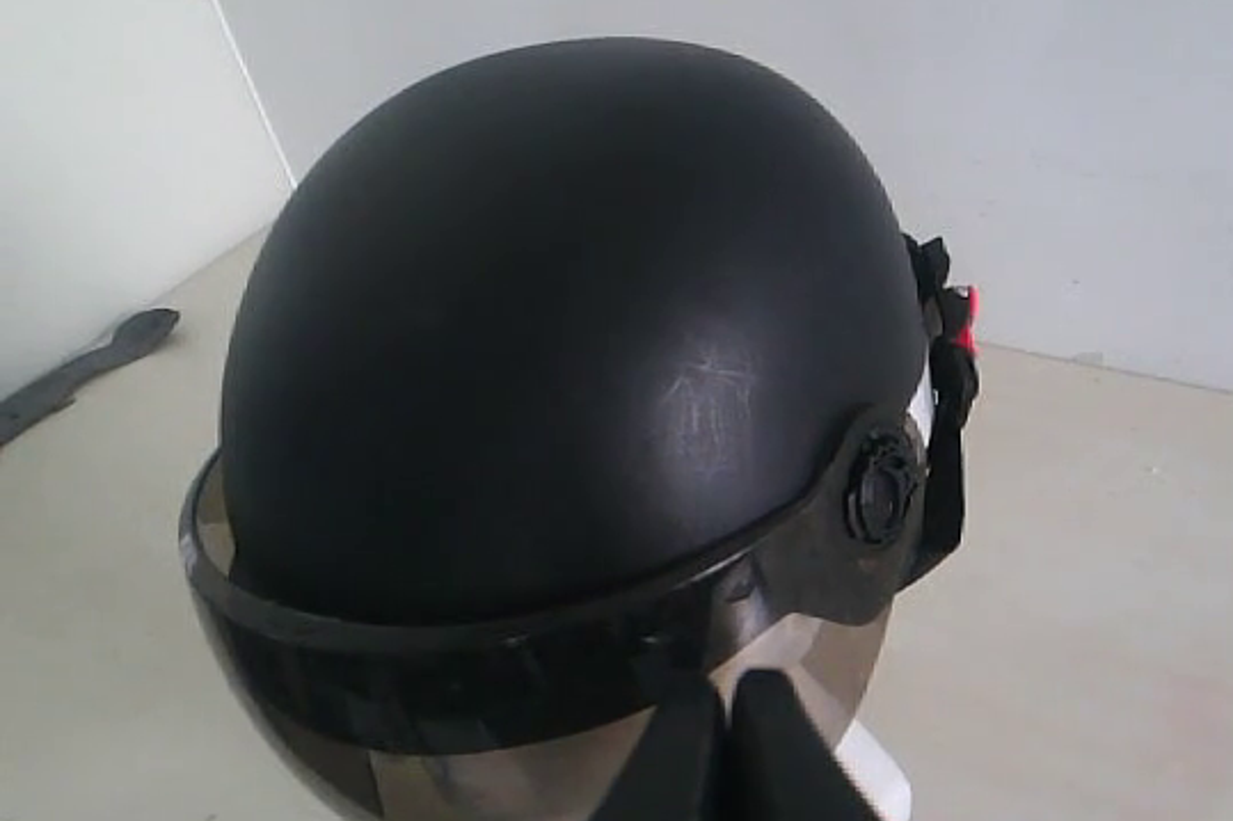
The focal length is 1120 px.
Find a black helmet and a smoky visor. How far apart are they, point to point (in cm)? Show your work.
Black helmet: pixel (586, 435), depth ≈ 26.8 cm
Smoky visor: pixel (465, 744), depth ≈ 28.6 cm
Offset in the image plane ≈ 8.4 cm
Depth offset = 28.6 - 26.8 = 1.8 cm
Total distance = sqrt(offset in the image plane^2 + depth offset^2) = sqrt(8.4^2 + 1.8^2) = 8.6 cm
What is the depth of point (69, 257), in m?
1.018
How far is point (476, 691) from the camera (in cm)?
27.5
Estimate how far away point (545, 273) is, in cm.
27.3
